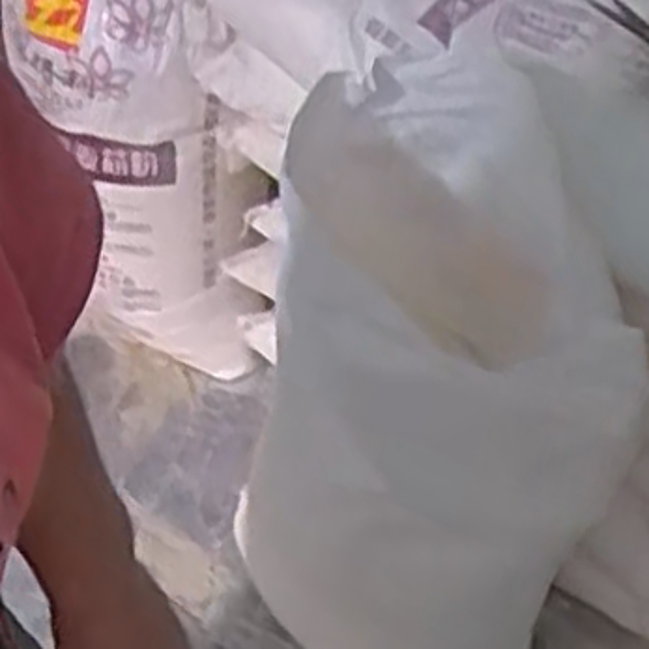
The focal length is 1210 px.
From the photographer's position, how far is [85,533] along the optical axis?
1.951ft

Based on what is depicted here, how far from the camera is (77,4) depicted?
1.431 metres

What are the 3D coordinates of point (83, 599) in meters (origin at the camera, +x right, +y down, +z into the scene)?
(-0.121, 0.138, 0.604)

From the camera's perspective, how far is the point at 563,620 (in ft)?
4.781

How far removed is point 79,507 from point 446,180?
62.9 cm

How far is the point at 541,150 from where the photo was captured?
1131 millimetres

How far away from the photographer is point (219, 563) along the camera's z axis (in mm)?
1537

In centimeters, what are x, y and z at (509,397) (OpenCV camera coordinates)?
(14.8, 5.8, 96.3)

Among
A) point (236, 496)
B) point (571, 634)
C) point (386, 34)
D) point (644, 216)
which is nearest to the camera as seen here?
point (644, 216)

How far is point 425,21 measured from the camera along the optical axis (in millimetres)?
1222

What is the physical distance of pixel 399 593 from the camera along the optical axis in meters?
1.106

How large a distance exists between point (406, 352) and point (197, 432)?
2.570ft

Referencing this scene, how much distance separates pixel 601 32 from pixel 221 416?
0.786m

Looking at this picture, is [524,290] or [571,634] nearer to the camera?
[524,290]

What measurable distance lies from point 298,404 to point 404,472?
0.117 m

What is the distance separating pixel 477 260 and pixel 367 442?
7.84 inches

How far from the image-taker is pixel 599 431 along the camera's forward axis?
3.149 feet

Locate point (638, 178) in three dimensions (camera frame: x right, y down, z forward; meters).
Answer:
(0.285, -0.132, 1.106)

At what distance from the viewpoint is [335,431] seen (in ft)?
3.517

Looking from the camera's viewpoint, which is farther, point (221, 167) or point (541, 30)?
point (221, 167)

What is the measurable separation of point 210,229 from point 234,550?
418 millimetres

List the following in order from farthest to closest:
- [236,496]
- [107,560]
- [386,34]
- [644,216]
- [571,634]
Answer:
[236,496] > [571,634] > [386,34] > [644,216] > [107,560]

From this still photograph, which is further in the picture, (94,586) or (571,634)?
(571,634)
